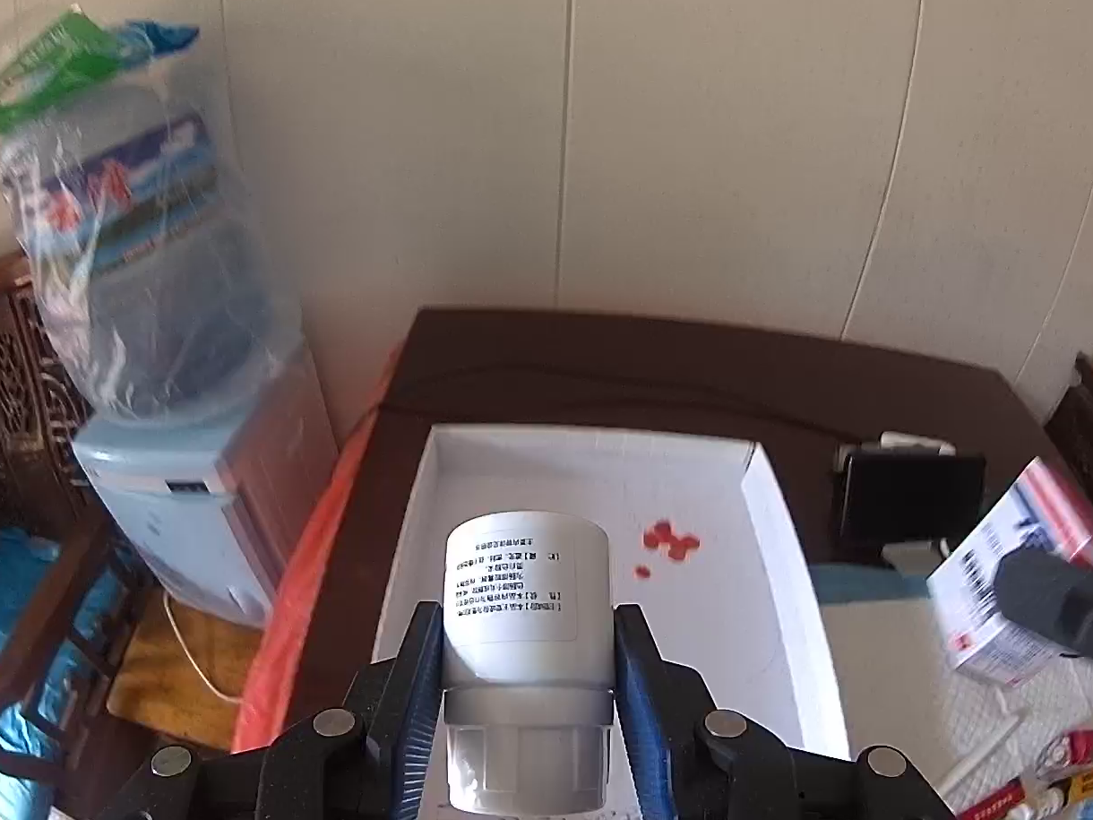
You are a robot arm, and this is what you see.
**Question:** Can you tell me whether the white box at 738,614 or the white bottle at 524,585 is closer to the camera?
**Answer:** the white bottle

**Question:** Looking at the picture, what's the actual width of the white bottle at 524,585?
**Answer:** 3.2 centimeters

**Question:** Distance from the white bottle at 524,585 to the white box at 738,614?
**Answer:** 27.8 centimeters

